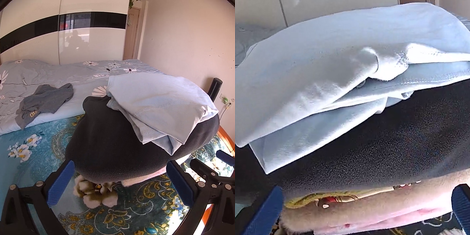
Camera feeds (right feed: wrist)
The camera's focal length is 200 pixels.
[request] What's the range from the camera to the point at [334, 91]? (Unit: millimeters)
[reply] It's about 127 millimeters away.
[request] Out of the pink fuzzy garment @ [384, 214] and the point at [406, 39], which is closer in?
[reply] Closer: the point at [406, 39]
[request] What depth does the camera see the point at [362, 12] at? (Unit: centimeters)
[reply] Looks like 23.0 centimeters.
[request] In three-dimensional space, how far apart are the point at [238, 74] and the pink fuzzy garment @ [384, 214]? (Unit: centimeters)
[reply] They're about 25.7 centimeters apart.
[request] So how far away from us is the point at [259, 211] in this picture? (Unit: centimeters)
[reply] Close to 8.1 centimeters.
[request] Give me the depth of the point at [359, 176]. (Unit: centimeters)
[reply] It's roughly 15.0 centimeters from the lens.
